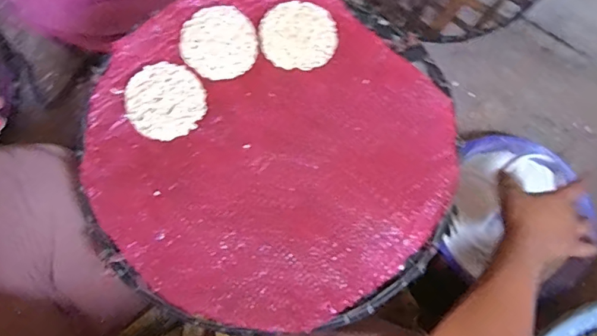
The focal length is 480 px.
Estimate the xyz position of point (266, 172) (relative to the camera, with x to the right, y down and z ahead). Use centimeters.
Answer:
(-3.2, 0.4, 46.1)

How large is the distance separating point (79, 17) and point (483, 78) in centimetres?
62.6

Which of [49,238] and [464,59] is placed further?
[464,59]

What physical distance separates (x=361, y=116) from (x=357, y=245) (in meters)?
0.128

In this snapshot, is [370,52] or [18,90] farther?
[18,90]

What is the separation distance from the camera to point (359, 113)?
48.1cm

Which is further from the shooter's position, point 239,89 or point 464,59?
point 464,59

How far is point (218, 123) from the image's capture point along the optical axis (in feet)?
1.540

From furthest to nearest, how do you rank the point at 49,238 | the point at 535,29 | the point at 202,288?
the point at 535,29 > the point at 49,238 > the point at 202,288

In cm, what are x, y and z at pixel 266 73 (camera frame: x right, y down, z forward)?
(-3.4, -9.8, 48.9)

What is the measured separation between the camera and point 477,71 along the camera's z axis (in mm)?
744

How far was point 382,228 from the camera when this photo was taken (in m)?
0.449

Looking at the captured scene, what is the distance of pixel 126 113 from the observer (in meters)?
0.456

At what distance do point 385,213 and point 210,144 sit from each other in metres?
0.181

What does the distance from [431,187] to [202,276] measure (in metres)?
0.227

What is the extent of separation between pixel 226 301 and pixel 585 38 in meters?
0.607

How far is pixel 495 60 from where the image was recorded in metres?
0.748

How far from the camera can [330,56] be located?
493 millimetres

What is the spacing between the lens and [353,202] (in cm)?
45.5

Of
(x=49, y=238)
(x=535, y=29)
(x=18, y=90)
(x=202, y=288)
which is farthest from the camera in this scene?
(x=535, y=29)

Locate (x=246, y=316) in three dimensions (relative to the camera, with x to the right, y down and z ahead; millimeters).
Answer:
(-46, 129, 414)

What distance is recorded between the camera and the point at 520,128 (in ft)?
2.334

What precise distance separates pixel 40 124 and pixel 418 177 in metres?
0.537
